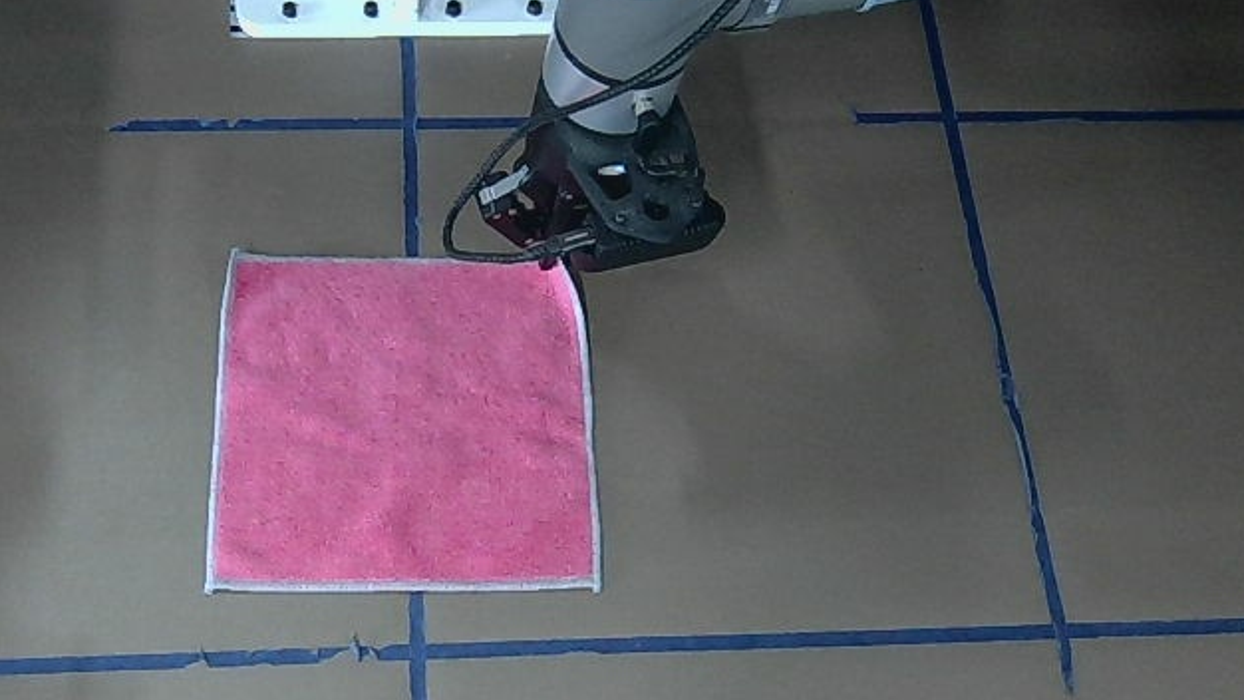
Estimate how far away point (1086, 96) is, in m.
1.03
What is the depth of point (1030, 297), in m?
0.96
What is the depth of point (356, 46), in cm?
102.0
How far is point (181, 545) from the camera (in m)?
0.85
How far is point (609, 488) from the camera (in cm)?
88.0
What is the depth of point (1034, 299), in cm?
96.2
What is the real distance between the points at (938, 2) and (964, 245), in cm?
22.4
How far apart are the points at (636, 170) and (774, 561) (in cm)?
26.8
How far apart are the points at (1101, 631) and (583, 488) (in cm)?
33.7
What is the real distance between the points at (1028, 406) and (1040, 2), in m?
0.36
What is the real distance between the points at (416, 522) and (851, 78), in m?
0.48
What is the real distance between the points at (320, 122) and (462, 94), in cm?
10.6
